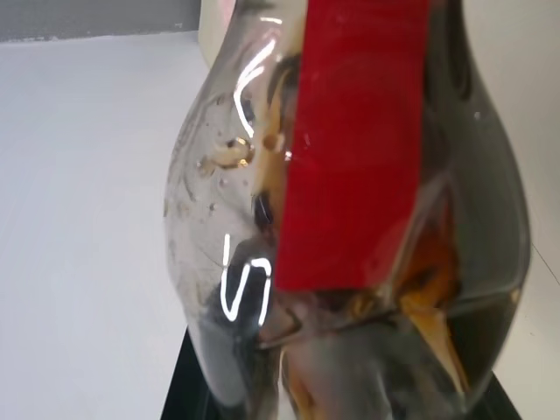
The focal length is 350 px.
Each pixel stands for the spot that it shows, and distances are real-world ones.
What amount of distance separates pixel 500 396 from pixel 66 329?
0.493 meters

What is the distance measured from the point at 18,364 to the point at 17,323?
52 mm

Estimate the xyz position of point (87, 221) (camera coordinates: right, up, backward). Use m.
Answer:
(-0.299, -0.014, -0.530)

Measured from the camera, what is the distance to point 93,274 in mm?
482

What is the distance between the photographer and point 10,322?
42.0cm

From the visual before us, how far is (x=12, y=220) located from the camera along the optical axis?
0.504 metres

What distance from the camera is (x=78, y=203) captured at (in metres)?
0.549

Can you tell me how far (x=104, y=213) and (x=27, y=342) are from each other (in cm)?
20.6

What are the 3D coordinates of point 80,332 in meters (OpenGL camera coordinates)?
(-0.252, -0.153, -0.430)

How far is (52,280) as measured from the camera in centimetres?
46.4

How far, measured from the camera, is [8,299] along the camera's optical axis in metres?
0.436

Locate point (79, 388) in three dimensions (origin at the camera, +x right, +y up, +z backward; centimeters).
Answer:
(-23.0, -20.3, -39.0)

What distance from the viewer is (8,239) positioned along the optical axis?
0.486m

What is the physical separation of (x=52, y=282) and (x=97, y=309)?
0.078m

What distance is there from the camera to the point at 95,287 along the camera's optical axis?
0.469 meters

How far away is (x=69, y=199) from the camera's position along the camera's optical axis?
1.812 ft

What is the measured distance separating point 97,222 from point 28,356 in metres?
0.203
